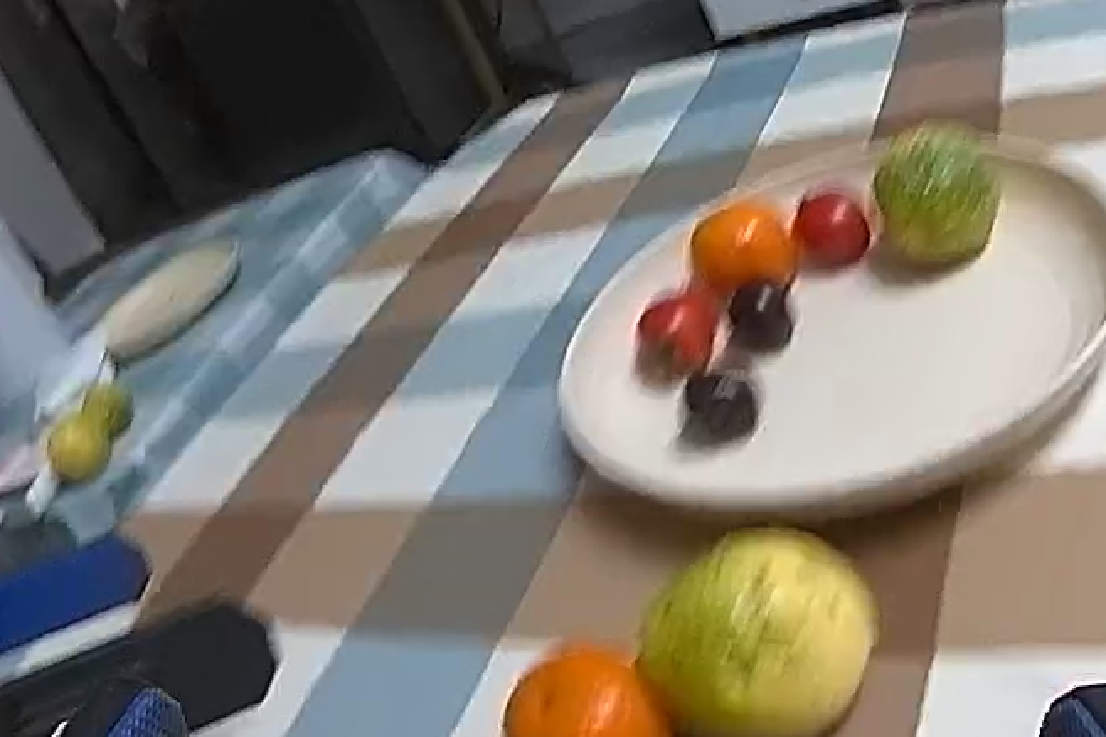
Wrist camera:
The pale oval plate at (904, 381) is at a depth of 12.6 inches.
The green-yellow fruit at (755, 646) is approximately 2.1 inches in width.
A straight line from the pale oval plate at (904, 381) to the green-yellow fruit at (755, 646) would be 5.4 inches long.
